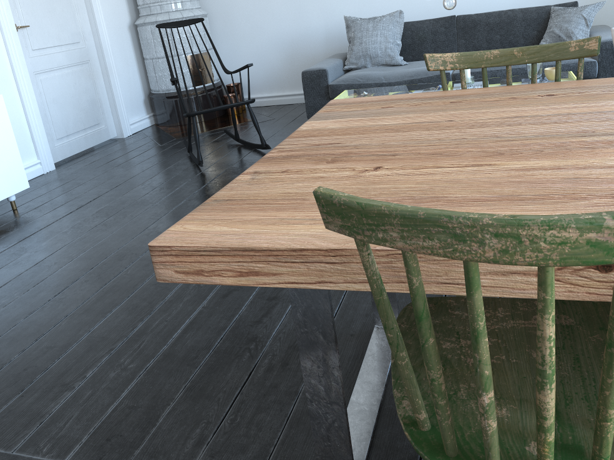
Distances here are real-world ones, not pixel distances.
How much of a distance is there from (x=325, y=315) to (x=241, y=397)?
2.07ft

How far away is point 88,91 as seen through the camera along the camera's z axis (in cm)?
482

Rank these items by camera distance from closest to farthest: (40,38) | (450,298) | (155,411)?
1. (450,298)
2. (155,411)
3. (40,38)

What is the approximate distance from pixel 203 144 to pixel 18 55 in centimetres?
153

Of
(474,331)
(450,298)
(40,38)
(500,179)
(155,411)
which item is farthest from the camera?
(40,38)

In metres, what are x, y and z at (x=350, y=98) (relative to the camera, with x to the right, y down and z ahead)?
(0.13, -0.40, 1.64)

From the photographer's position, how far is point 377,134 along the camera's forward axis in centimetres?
123

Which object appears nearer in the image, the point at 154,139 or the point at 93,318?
the point at 93,318

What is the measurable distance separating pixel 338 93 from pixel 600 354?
361 centimetres

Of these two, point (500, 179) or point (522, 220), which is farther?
point (500, 179)

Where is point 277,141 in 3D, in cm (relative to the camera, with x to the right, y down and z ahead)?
(-23, -69, 423)

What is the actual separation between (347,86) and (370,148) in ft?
10.6

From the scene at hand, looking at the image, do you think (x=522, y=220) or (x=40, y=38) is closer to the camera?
(x=522, y=220)

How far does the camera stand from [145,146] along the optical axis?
15.6 feet

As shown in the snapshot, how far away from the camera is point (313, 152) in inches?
45.9

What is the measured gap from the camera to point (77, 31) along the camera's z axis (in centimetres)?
466

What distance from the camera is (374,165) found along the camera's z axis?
3.35 ft

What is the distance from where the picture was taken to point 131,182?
3.75 meters

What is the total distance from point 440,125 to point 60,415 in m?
1.32

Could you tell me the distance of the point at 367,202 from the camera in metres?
0.57

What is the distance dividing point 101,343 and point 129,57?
13.3 feet

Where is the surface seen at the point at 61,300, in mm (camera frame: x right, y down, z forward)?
(-996, 284, 2278)

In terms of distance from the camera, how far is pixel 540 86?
143 centimetres
